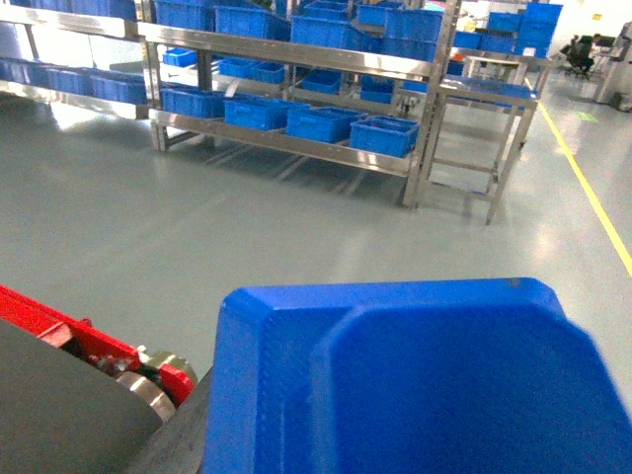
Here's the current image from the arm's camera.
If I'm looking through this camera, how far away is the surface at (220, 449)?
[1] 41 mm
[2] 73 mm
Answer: 2
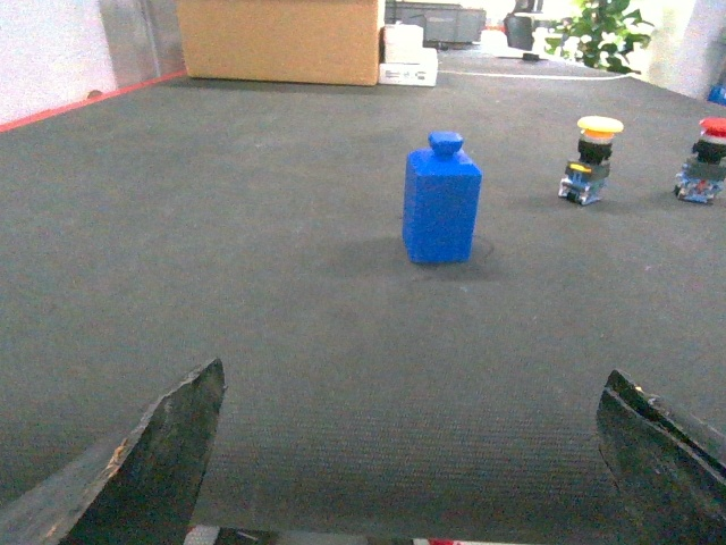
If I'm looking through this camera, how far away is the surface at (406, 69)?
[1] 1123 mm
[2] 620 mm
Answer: 1
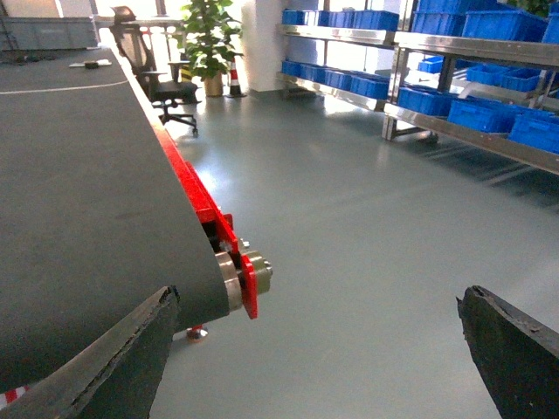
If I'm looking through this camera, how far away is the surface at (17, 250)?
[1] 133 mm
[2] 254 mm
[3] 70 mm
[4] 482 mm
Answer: 4
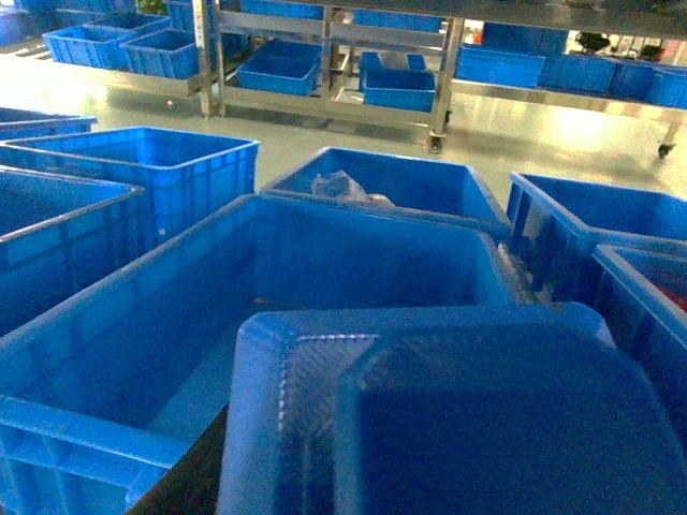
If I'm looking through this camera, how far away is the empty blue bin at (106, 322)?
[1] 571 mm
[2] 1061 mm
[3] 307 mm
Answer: 3
